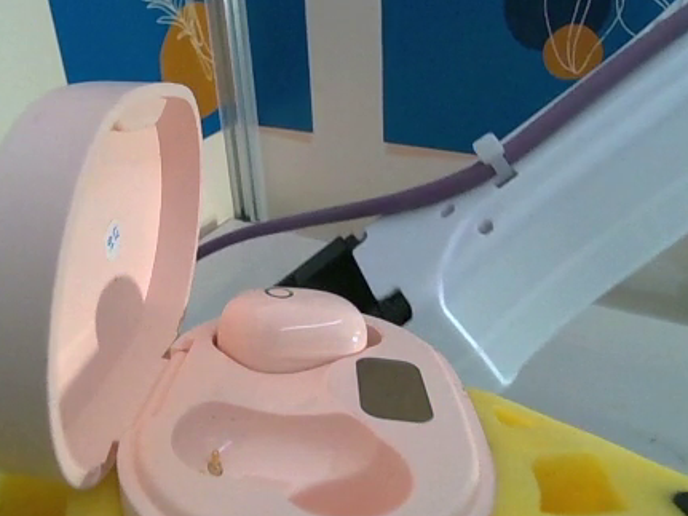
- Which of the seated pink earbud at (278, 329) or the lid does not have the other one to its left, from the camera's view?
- the lid
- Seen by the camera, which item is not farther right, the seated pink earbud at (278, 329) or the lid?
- the lid
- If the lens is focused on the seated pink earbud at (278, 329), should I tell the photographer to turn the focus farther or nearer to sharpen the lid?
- nearer
